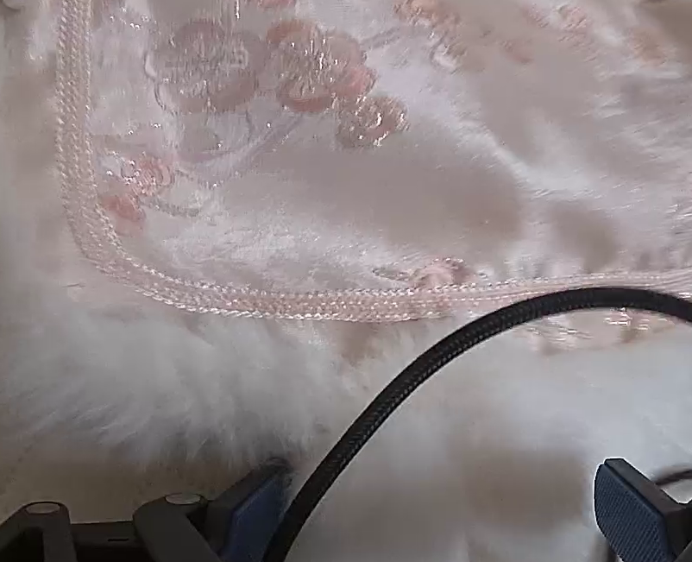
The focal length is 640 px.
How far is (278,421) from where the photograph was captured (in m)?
0.167

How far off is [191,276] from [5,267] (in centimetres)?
5.4

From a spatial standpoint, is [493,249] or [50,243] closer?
[50,243]

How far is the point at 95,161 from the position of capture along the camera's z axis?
0.593 feet

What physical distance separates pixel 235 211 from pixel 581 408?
0.131 metres

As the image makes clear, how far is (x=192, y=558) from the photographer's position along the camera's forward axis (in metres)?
0.082

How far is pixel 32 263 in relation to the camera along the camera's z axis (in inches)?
6.39

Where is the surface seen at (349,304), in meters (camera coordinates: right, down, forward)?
(0.001, 0.007, 0.193)

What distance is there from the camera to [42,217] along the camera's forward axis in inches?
6.67

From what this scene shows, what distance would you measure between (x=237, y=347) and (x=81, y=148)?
78mm

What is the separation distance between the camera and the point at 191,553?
83 mm

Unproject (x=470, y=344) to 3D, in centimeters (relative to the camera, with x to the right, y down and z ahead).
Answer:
(3.9, 2.0, 19.6)

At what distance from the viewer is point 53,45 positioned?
7.43 inches

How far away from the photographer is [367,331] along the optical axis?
191 mm

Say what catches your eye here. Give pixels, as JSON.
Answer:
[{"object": "black cable", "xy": [618, 300]}, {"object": "pink satin garment", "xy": [273, 91]}]

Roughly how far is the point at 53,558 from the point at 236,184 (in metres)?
0.135
